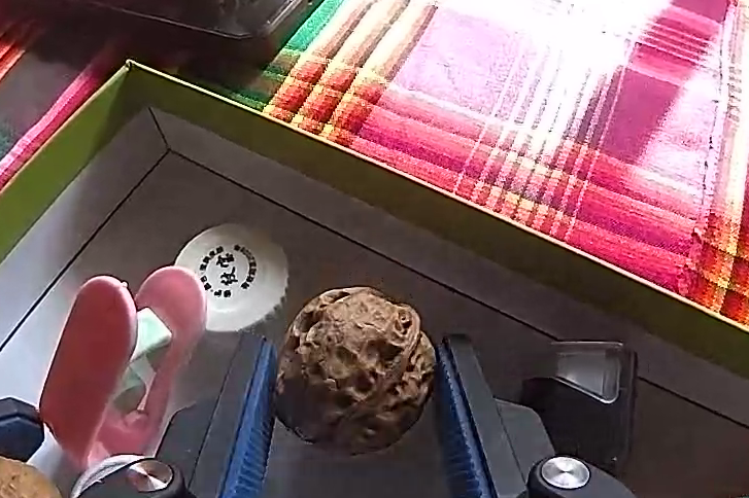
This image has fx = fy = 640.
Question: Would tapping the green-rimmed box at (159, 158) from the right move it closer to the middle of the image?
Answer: no

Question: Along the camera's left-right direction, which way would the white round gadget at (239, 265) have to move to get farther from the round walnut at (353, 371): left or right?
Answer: left

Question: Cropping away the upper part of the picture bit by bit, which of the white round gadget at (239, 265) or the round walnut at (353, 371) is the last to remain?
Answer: the round walnut

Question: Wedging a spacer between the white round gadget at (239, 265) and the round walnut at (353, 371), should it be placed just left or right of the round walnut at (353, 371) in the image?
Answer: left

